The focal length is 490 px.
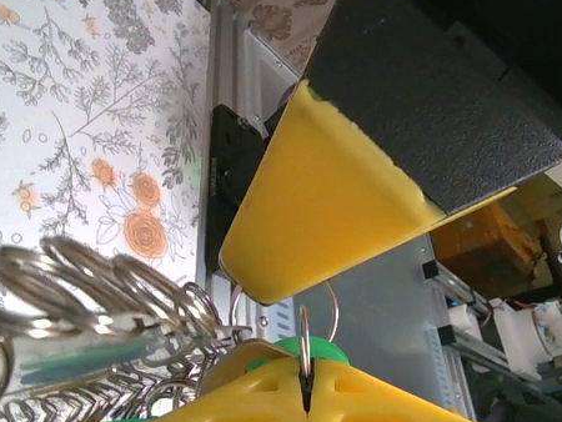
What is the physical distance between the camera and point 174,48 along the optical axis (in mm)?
513

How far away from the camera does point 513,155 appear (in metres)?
0.09

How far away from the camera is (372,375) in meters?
0.56

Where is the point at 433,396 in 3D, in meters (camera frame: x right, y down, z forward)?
(0.215, 0.260, 0.674)

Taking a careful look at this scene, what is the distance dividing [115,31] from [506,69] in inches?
16.57

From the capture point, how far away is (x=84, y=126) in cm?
37.3

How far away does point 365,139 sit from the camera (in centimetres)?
8.5

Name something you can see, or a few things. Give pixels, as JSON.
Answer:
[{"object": "thin silver split ring", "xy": [305, 332]}]

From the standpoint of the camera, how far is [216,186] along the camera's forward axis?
0.46 meters

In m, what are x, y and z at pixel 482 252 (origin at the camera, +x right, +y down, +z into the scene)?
(1.389, 0.288, 3.297)

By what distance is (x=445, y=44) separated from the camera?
95 mm

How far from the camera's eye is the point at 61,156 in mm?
346

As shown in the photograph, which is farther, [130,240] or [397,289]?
[397,289]

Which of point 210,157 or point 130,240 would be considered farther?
point 210,157

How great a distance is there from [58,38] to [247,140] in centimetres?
21.0

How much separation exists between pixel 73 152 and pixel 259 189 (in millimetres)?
304

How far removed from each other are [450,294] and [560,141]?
85.5 cm
